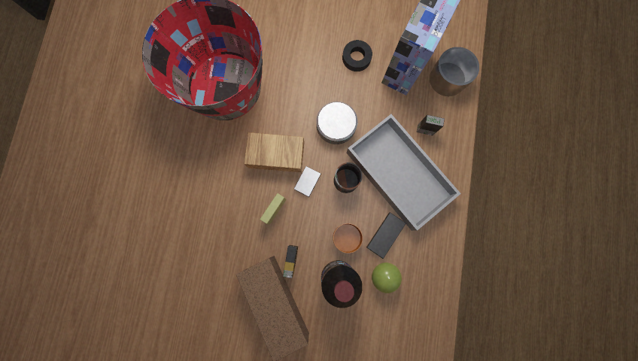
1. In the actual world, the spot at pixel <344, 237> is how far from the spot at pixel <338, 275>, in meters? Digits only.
0.145
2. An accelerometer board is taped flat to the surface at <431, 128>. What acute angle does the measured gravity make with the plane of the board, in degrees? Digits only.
1
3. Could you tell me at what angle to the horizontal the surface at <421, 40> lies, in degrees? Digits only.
0
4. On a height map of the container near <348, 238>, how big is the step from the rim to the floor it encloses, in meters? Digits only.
0.028
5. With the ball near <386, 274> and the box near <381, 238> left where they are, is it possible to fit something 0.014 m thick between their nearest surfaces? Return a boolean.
false
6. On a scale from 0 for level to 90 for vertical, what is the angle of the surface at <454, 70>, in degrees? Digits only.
0
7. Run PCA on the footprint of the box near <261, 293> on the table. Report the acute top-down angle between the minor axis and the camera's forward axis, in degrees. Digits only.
64
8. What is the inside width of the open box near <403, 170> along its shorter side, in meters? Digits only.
0.103
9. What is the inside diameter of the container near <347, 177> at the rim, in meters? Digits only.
0.048
